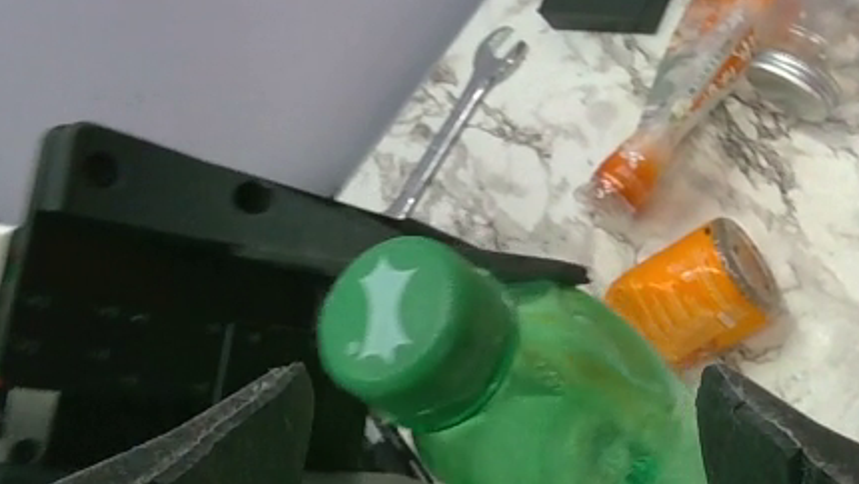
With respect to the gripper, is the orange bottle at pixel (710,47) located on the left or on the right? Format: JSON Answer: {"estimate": "right"}
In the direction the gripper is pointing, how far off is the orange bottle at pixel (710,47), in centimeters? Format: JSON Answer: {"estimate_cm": 32.8}
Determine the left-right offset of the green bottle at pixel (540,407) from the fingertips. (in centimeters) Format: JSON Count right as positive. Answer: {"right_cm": 0.7}
